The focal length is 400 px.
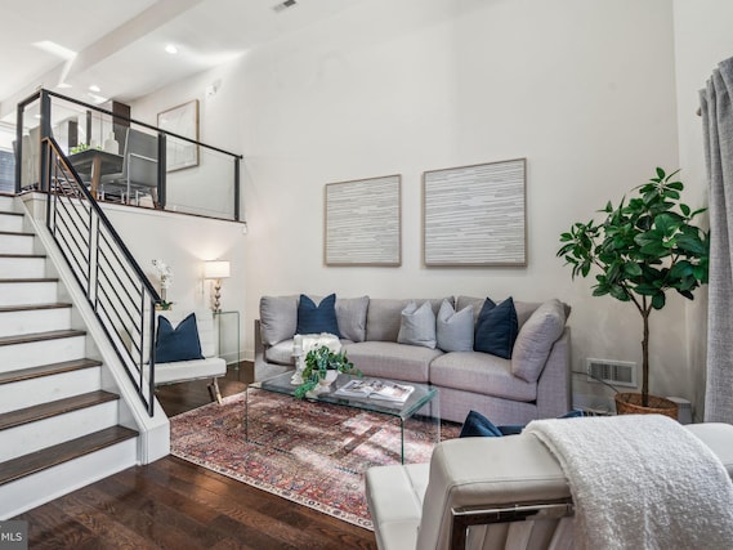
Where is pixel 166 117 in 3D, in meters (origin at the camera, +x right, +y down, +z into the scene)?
(-3.13, -2.46, 6.09)

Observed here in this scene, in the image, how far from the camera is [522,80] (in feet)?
11.8

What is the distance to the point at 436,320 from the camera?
11.5 feet

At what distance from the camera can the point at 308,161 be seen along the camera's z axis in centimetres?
475

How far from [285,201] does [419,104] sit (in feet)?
6.42

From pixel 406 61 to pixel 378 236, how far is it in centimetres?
182

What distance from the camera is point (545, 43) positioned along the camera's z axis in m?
3.53

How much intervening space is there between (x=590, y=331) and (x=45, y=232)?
4.66 metres

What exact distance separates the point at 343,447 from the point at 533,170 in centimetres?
278

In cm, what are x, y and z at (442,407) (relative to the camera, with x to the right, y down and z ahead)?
(56, 99, 299)

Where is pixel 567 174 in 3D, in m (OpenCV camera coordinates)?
(1.69, -0.85, 3.43)

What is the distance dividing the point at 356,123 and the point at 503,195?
1835 millimetres

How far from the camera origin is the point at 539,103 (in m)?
3.54

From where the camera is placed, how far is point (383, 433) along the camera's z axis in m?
2.81

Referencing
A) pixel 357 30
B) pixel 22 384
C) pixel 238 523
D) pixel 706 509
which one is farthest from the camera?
pixel 357 30

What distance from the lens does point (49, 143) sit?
11.2 ft

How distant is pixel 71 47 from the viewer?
542 centimetres

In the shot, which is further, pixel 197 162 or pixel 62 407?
pixel 197 162

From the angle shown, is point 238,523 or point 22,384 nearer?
point 238,523

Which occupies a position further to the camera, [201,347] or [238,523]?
[201,347]

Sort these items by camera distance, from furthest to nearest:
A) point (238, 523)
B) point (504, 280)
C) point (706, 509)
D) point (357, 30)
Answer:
1. point (357, 30)
2. point (504, 280)
3. point (238, 523)
4. point (706, 509)

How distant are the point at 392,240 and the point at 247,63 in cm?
328

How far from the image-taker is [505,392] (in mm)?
2761
